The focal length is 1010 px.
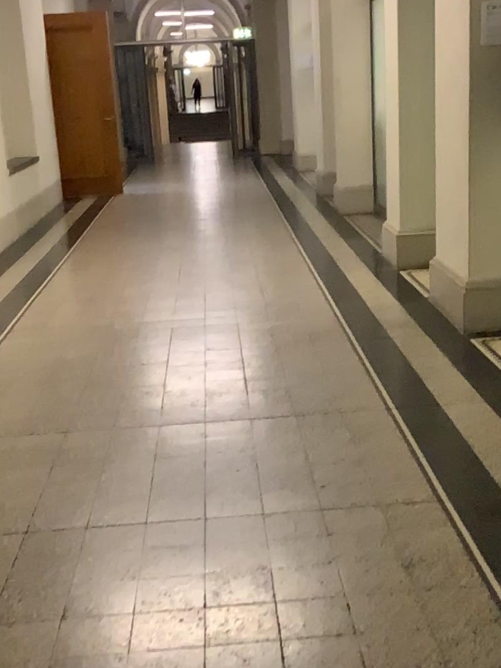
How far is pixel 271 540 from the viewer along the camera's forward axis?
324 centimetres

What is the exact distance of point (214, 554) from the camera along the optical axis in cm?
316

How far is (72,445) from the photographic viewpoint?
4.19m

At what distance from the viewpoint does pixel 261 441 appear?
162 inches

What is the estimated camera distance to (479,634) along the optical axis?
2.62m

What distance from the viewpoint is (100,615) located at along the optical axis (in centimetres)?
283

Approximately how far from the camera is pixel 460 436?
4.06 metres

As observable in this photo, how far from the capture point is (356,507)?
136 inches
